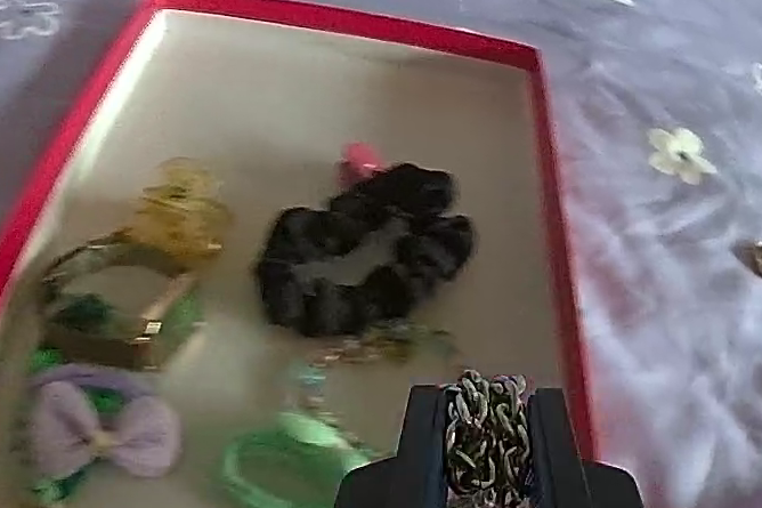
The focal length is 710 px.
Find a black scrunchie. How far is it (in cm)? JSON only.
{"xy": [431, 249], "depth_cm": 26.3}
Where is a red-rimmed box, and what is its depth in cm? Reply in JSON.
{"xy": [253, 85], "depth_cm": 33.3}
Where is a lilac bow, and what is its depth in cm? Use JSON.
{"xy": [70, 435], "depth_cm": 17.9}
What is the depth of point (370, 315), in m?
0.25
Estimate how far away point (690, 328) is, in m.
0.31
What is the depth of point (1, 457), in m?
0.18
